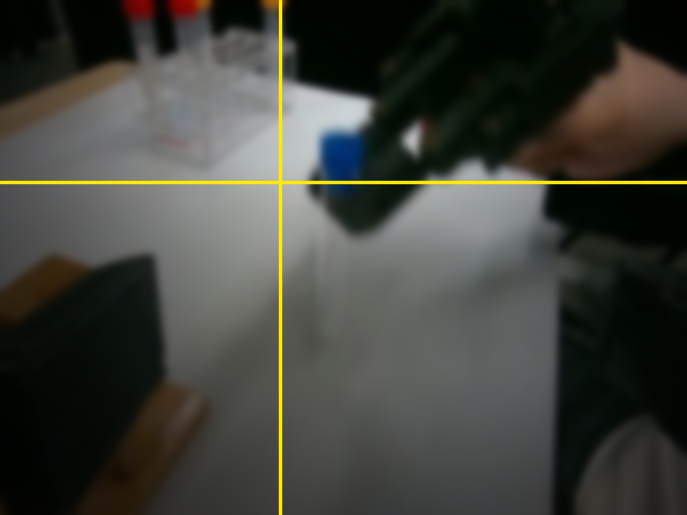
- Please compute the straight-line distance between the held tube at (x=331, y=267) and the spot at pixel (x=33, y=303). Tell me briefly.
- Best guess: 0.126 m.
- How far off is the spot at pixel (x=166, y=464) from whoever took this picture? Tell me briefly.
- Maybe 0.206 m.
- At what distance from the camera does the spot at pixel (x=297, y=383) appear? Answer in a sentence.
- I'd say 0.257 m.
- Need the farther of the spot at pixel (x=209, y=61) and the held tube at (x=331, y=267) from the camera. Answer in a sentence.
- The spot at pixel (x=209, y=61) sits farther back.
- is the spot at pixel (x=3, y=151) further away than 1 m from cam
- no
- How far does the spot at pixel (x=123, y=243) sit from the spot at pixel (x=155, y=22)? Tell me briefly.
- Roughly 1.064 m.
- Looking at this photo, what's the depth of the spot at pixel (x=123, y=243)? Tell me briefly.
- Around 0.332 m.
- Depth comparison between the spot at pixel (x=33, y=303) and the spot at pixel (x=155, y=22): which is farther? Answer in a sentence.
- The spot at pixel (x=155, y=22) is more distant.
